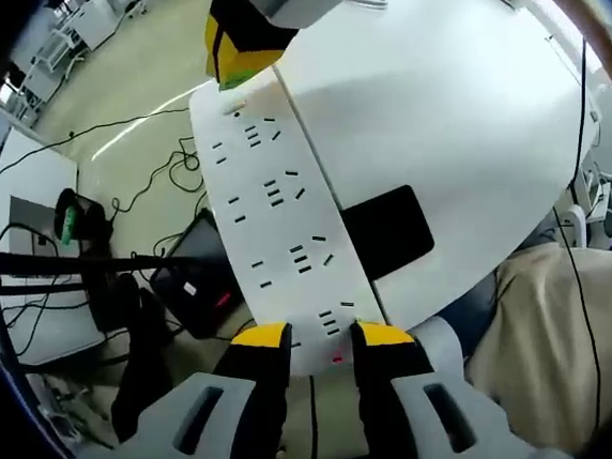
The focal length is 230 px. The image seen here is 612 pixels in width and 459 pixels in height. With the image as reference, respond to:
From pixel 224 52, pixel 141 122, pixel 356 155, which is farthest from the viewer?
pixel 141 122

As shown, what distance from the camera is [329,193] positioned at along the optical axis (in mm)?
130

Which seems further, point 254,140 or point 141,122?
point 141,122

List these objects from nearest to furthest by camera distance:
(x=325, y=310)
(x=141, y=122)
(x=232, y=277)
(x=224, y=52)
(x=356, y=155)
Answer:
(x=224, y=52) → (x=325, y=310) → (x=356, y=155) → (x=232, y=277) → (x=141, y=122)

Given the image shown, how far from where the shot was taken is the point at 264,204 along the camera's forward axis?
13.2 cm

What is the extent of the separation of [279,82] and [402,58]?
5.14 inches

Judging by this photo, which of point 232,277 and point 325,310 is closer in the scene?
point 325,310

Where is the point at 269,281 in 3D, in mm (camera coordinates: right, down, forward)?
(-22, 31, 128)

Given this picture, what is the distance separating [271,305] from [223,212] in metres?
0.06

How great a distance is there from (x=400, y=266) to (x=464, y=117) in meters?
0.16

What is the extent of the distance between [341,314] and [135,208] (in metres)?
1.19

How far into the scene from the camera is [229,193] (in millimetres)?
134

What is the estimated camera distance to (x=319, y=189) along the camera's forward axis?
13.1 centimetres

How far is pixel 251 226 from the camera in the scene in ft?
0.43

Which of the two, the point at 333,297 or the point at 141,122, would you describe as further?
the point at 141,122

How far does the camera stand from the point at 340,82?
15.3 centimetres

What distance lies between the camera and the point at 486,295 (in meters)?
0.27

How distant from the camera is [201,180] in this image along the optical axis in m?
0.90

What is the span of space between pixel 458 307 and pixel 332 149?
0.29 metres

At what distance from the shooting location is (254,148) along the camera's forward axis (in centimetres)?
13.5

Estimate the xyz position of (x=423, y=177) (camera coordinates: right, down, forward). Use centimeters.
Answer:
(8.5, -3.8, 14.5)

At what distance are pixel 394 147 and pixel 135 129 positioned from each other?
1415mm

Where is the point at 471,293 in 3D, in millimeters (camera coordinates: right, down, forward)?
(252, 103, 268)
